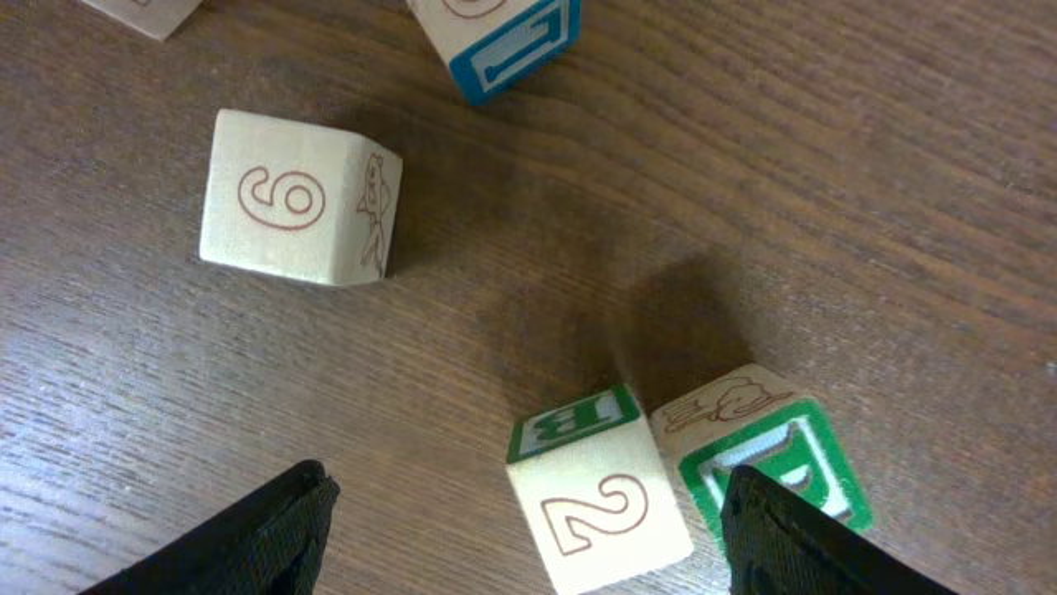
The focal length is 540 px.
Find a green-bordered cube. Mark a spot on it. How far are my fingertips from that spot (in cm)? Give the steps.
Where the fingertips would meet: pixel (522, 492), depth: about 9.5 cm
Green-bordered cube: pixel (585, 468), depth: about 10.6 cm
Forward = object depth - fingertip depth = 10.6 - 9.5 = 1.1 cm
Right of the fingertips: about 1.2 cm
Down from the fingertips: about -0.1 cm
Straight-line distance = sqrt(forward^2 + right^2 + down^2) = sqrt(1.1^2 + 1.2^2 + (-0.1)^2) = 1.6 cm
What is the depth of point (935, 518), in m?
0.13
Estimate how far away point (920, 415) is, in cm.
13.2
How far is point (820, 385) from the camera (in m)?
0.13
